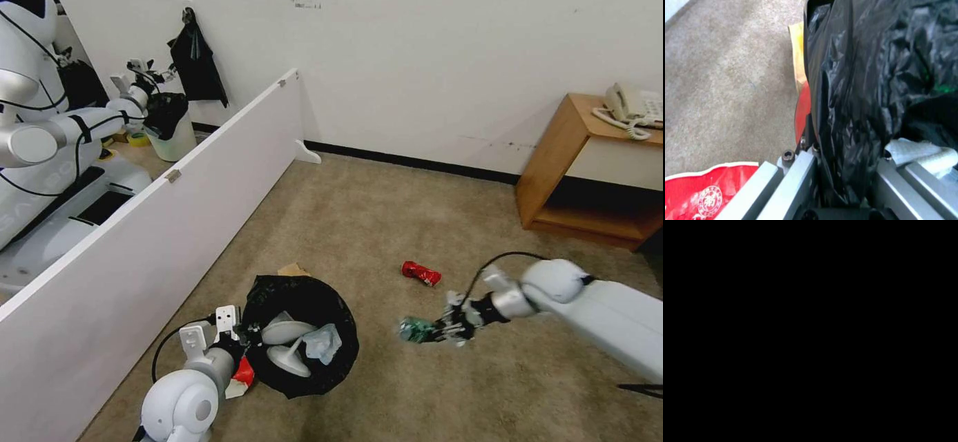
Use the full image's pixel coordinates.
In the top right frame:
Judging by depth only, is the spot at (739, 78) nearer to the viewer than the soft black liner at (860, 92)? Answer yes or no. No
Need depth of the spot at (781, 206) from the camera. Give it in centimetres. Approximately 6.3 centimetres
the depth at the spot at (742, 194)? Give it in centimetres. Approximately 6.8 centimetres
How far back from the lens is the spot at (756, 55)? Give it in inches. Approximately 15.8 inches
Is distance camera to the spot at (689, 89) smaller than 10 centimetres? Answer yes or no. No
